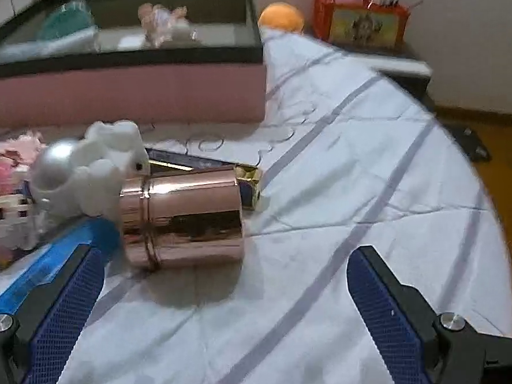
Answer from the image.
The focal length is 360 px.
Which of these two is further from the camera: the rose-gold metal canister @ [183, 217], the pink black-rimmed box @ [4, 82]?
the pink black-rimmed box
Let me check the distance from the rose-gold metal canister @ [183, 217] to the pink black-rimmed box @ [4, 82]. (Unit: meters) Roughly is fine.
approximately 0.20 m
Determine whether the rose-gold metal canister @ [183, 217] is narrower than 0.11 m.
yes
